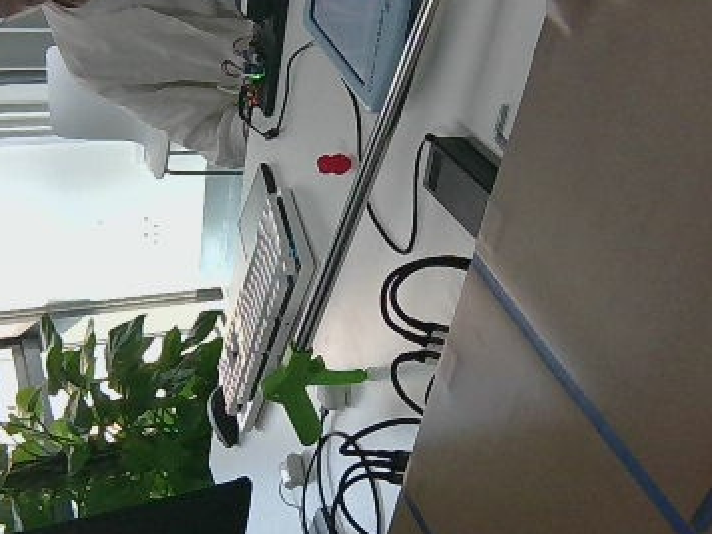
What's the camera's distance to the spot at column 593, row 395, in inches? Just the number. 20.7
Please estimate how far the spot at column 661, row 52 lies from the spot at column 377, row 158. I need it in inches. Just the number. 14.3
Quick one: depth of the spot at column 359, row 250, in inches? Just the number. 38.8
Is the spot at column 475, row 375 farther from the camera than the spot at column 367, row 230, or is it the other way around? spot at column 367, row 230
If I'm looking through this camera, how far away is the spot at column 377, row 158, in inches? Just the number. 31.2
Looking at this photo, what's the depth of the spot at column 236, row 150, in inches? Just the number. 62.7
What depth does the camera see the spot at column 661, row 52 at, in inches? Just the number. 17.8
